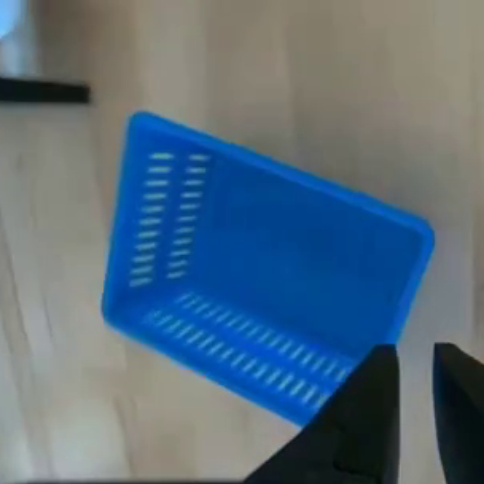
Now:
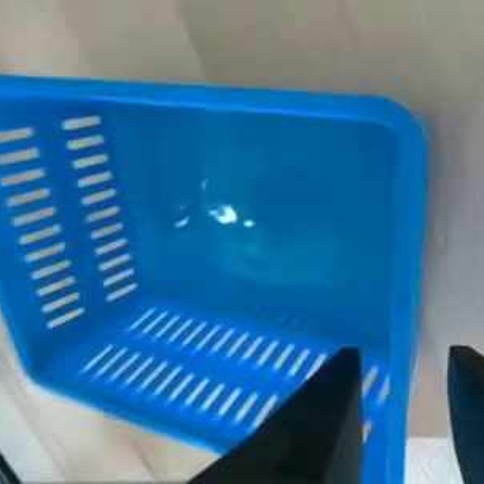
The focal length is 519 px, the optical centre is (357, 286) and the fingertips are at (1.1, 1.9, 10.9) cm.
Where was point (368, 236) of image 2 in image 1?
[364, 287]
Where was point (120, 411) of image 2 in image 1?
[172, 353]
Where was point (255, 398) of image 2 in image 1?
[269, 366]
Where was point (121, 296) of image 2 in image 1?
[175, 277]
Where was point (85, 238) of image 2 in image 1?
[171, 231]
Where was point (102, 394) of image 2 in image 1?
[160, 339]
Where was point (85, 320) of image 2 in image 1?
[150, 287]
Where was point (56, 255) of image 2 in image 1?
[152, 238]
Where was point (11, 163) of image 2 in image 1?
[155, 173]
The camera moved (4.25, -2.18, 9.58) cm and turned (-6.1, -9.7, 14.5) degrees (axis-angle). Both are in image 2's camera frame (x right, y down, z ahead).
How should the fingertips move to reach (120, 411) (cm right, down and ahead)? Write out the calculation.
Match in image 1: (172, 353)
Lens distortion: small
Without the rotation = (172, 353) rotated by (6.1, 9.7, -14.5) degrees = (281, 327)
Parallax in x = 281 − 120 = 161 px
Pixels from centre = 281 − 357 = -76 px
Depth = (focal length × move right − pixels from centre × move ahead) ÷ parallax = (519 × 4.25 − (-76) × 9.58) ÷ 161 = (2205.75 − (-728.08)) ÷ 161 = 2933.83 ÷ 161 = 18.2 cm
Right of the camera = (x − centre x) × depth ÷ focal length = (120 − 357) × 18.2 ÷ 519 = -8.3 cm
Down from the camera = (y − centre y) × depth ÷ focal length = (411 − 286) × 18.2 ÷ 519 = 4.4 cm
From the fingertips = (right, down, depth) − fingertips = (-8.3, 4.4, 18.2) − (1.1, 1.9, 10.9) = (-9.4, 2.5, 7.3) cm
Between the fingers? no
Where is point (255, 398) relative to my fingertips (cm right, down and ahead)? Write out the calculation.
Match in image 1: (269, 366)
Lens distortion: small
Without the rotation = (269, 366) rotated by (6.1, 9.7, -14.5) degrees = (373, 318)
Parallax in x = 373 − 255 = 118 px
Pixels from centre = 373 − 357 = 16 px
Depth = (focal length × move right − pixels from centre × move ahead) ÷ parallax = (519 × 4.25 − 16 × 9.58) ÷ 118 = (2205.75 − 153.28) ÷ 118 = 2052.47 ÷ 118 = 17.4 cm
Right of the camera = (x − centre x) × depth ÷ focal length = (255 − 357) × 17.4 ÷ 519 = -3.4 cm
Down from the camera = (y − centre y) × depth ÷ focal length = (398 − 286) × 17.4 ÷ 519 = 3.8 cm
From the fingertips = (right, down, depth) − fingertips = (-3.4, 3.8, 17.4) − (1.1, 1.9, 10.9) = (-4.5, 1.9, 6.5) cm
Between the fingers? no
